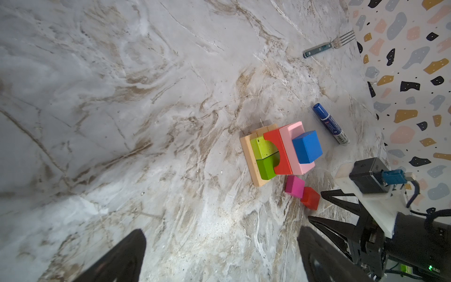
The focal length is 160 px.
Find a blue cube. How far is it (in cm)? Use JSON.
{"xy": [306, 143], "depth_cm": 18.5}
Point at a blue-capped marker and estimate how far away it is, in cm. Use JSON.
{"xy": [323, 115], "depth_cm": 34.7}
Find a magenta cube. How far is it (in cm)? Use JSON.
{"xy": [295, 185], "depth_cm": 27.9}
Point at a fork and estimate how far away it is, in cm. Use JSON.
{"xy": [342, 40], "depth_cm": 43.2}
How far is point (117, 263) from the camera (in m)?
0.071
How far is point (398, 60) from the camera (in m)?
0.495
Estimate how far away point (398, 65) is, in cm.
50.0
